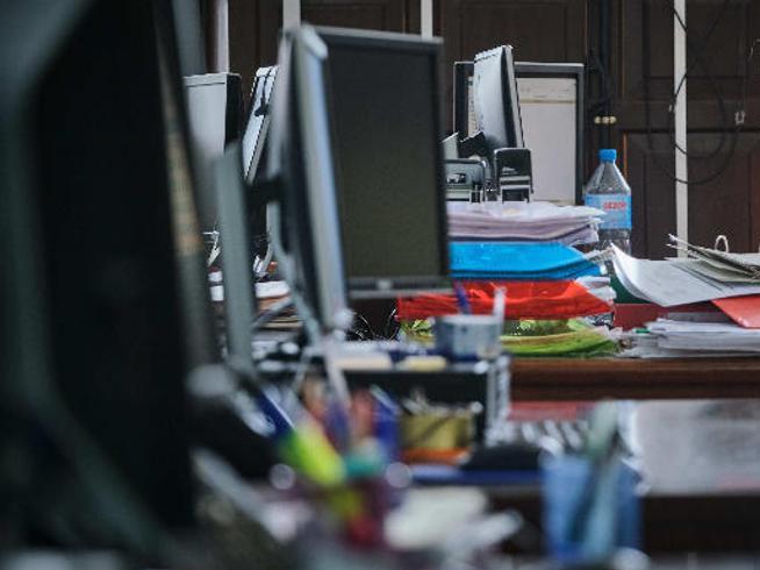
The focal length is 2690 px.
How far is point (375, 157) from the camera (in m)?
3.287
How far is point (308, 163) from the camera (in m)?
2.416
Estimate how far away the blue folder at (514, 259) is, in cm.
421.9
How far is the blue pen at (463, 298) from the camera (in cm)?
333.4
